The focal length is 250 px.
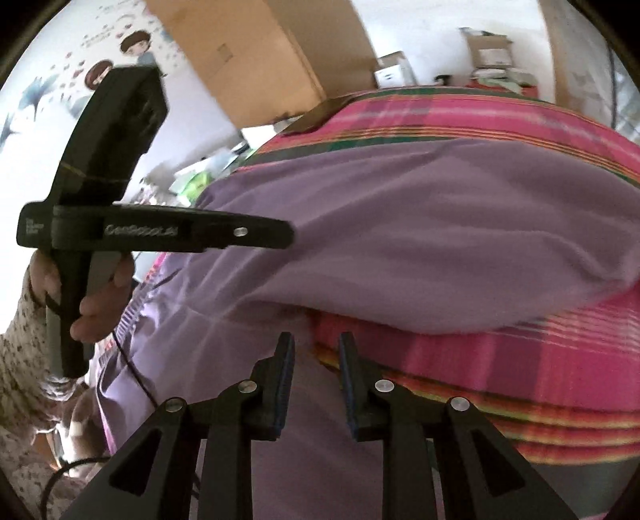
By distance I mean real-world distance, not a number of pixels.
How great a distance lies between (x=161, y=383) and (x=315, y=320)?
0.15 metres

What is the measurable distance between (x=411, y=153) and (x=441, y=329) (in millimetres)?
178

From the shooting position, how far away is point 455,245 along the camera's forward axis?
0.467ft

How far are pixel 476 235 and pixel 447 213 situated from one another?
0.092ft

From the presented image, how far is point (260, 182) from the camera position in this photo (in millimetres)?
296

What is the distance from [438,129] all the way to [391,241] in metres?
0.18

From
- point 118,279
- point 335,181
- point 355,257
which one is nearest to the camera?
point 118,279

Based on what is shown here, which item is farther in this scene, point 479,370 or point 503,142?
point 503,142

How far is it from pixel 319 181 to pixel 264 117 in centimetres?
121.2

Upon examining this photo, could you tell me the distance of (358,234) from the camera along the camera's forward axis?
0.572 ft

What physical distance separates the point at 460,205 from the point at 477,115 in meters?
0.19

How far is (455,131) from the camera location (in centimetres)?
21.3

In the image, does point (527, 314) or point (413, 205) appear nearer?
point (527, 314)

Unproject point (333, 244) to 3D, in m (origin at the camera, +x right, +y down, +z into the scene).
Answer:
(0.011, -0.022, 0.178)

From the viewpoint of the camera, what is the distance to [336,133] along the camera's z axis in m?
0.31

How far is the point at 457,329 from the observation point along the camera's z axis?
0.12 m

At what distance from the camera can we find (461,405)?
63 mm

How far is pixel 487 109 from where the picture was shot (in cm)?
21.8

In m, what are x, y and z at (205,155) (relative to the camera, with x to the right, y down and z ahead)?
(-0.727, -0.767, 1.323)

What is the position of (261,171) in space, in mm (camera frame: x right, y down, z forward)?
(-79, -142, 310)

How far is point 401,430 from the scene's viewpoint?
0.06 m

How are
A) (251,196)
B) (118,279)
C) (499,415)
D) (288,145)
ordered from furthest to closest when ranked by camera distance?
(288,145), (251,196), (118,279), (499,415)

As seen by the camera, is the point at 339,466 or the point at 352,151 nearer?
the point at 339,466
